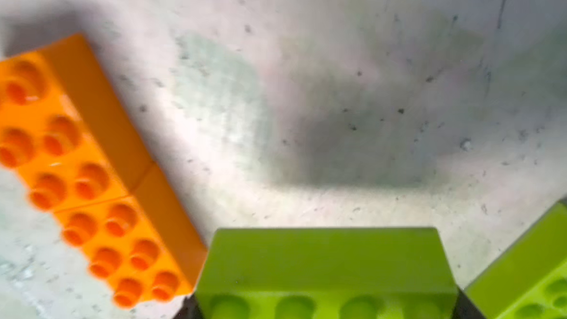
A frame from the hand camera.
Prompt: Given that the orange brick @ <42, 103> won't move, must the lime-green studded plastic brick @ <305, 296> go left or right to reach it?
Response: Left.

Prompt: Considering only the vertical axis of the image, is the orange brick @ <42, 103> down or up from the lime-green studded plastic brick @ <305, 296>?
Response: Up.

